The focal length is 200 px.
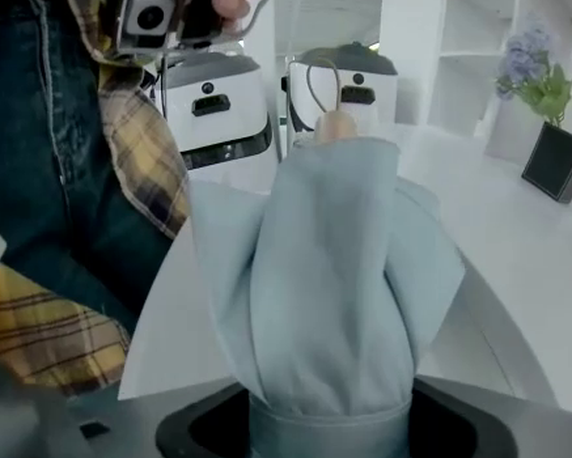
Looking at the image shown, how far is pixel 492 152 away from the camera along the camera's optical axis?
310 mm

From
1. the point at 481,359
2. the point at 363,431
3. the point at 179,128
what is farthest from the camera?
the point at 179,128

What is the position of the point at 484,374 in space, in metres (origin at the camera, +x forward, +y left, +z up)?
(0.105, -0.210, -0.149)

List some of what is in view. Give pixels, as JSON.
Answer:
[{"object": "umbrella", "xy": [327, 261]}]

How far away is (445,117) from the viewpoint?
0.497 metres

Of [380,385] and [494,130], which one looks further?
[494,130]

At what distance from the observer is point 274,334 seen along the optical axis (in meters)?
0.067

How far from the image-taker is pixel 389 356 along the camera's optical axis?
5.3 centimetres

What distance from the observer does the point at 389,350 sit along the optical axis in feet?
0.177

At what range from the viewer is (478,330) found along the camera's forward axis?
0.144m

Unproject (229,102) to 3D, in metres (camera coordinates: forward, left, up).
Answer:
(0.808, 0.248, 0.528)

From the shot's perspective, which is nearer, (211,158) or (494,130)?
(494,130)

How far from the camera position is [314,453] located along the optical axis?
0.045 m

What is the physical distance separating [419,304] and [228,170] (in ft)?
3.247

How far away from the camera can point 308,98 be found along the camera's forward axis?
875mm

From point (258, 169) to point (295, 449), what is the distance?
101.9 centimetres

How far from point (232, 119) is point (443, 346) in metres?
1.005

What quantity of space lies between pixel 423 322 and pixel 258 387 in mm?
71
